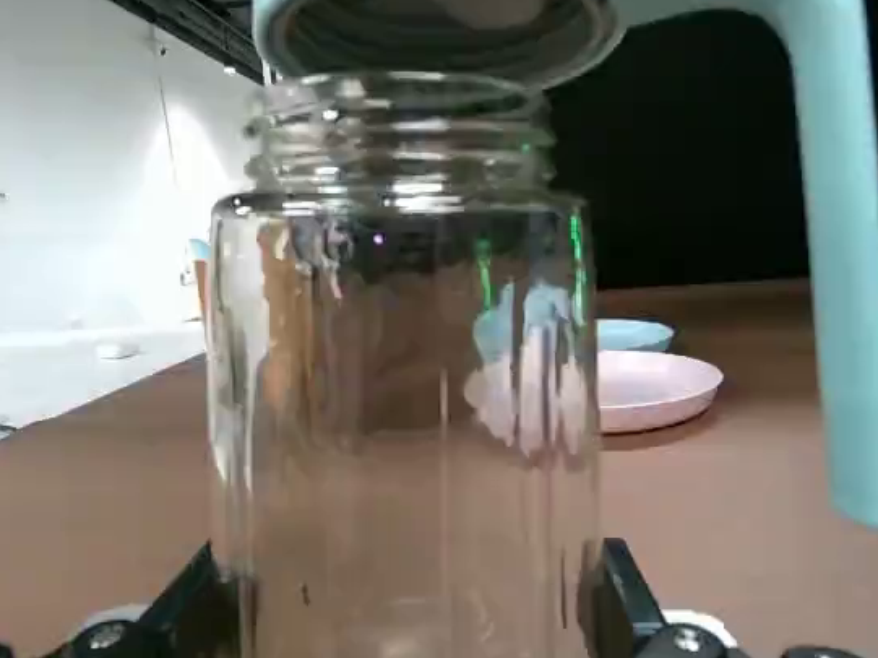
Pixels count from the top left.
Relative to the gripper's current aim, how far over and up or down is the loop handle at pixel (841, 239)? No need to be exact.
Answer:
right 64 mm, up 74 mm
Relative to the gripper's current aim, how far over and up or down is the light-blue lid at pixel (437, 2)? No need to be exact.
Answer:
right 7 mm, up 109 mm
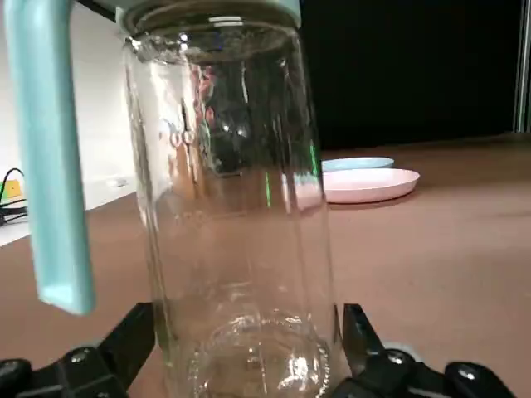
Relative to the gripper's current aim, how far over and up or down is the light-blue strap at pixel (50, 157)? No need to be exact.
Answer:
left 40 mm, up 71 mm
